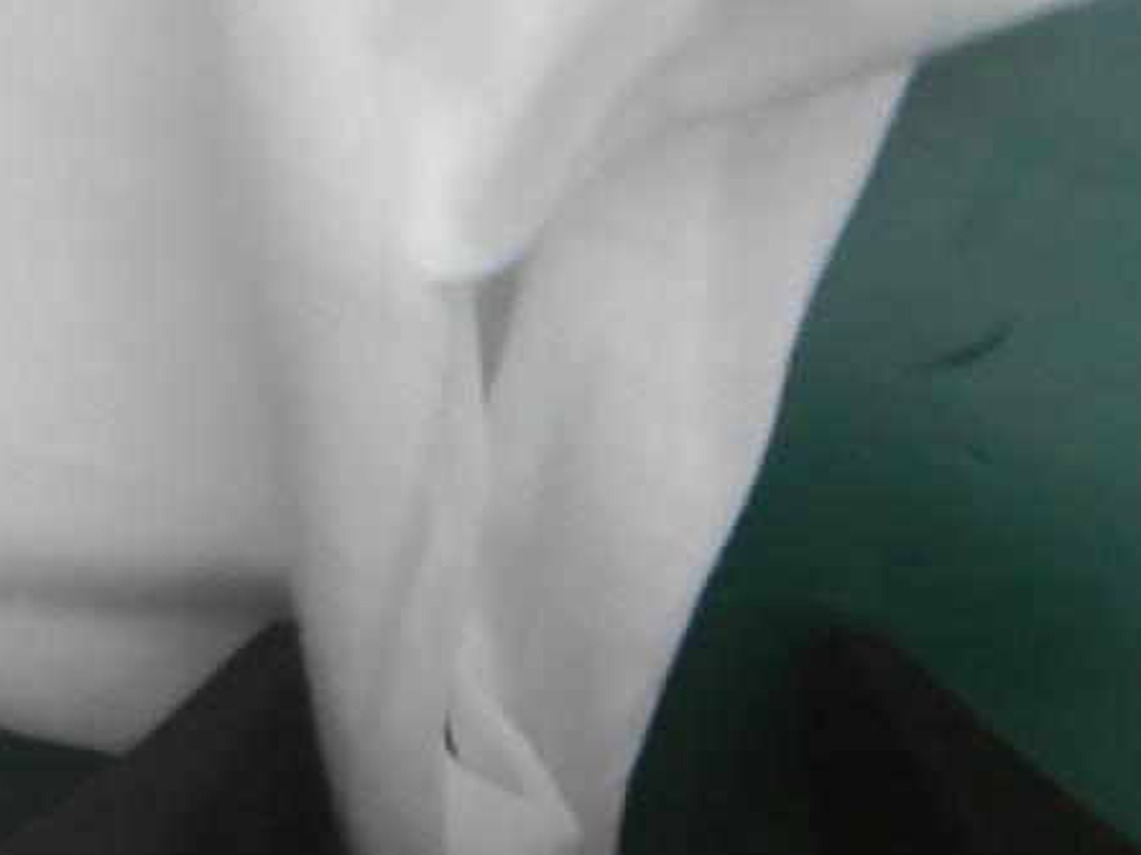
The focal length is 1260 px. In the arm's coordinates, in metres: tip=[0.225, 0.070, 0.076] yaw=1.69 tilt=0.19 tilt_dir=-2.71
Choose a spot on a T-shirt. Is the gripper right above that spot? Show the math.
T-shirt: pixel (514, 800)
Spot straight below the gripper: (575, 716)
Offset right in the picture ≈ -0.004 m
Offset up in the picture ≈ -0.001 m
Picture right, in the arm's axes = (cos(yaw), sin(yaw)) = (cos(1.69), sin(1.69)) = (-0.119, 0.993)
Picture up, in the arm's axes = (-sin(yaw), cos(yaw)) = (-0.993, -0.119)
Move = offset right × picture right + offset up × picture up = -0.004 × (-0.119, 0.993) + (-0.001) × (-0.993, -0.119) = (0.001, -0.004) m
Goal = tip + move = (0.225, 0.070) + (0.001, -0.004) = (0.226, 0.066) m
Length of the move = √(0.001² + (-0.004)²) = 0.004 m
Lined up (within 0.02 m)? 0.004 < 0.02, so yes
